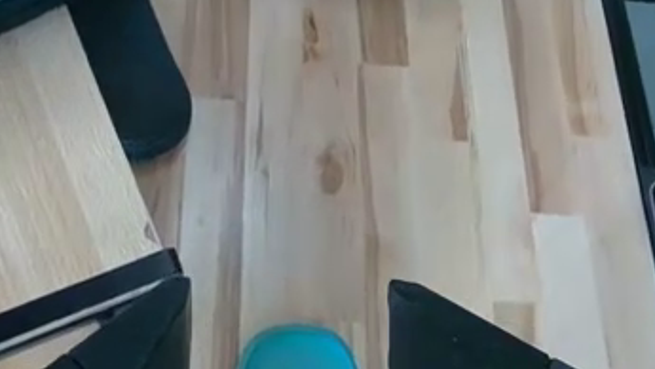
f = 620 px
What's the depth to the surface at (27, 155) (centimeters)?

27.7

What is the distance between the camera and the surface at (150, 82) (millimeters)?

447

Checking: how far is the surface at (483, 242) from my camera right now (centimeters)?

47.8

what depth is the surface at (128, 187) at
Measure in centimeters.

28.4

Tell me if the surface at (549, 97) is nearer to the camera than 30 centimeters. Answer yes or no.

no

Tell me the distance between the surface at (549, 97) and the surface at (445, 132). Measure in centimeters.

10.1

